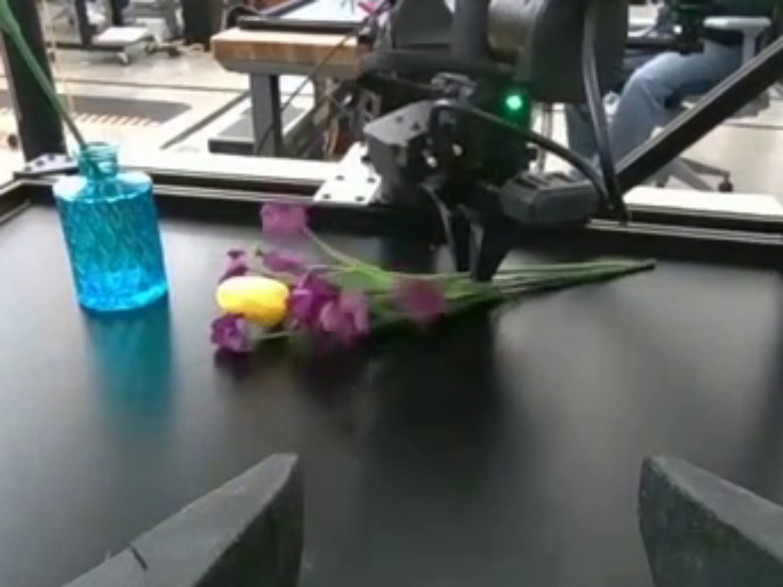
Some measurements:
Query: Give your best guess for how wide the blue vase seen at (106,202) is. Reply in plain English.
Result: Probably around 6.2 cm.
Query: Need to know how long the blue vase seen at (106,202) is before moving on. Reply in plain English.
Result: Probably 11.3 cm.
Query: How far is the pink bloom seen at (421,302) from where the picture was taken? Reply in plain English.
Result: About 49.4 cm from the camera.
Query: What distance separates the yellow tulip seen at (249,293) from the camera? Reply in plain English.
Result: It's roughly 47.1 cm from the lens.
